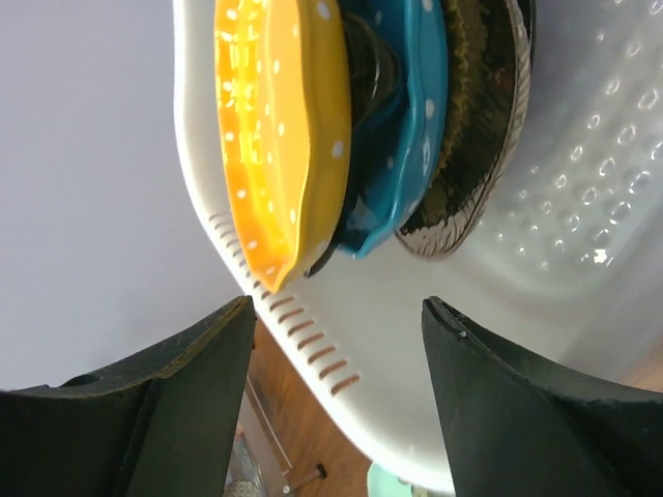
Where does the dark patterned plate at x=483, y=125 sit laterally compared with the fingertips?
right by 2.8 inches
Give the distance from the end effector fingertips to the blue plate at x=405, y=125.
approx. 3.3 inches
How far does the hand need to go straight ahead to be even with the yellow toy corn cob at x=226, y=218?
I can't see the yellow toy corn cob here.
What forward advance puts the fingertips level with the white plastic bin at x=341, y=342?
approx. 1.2 inches
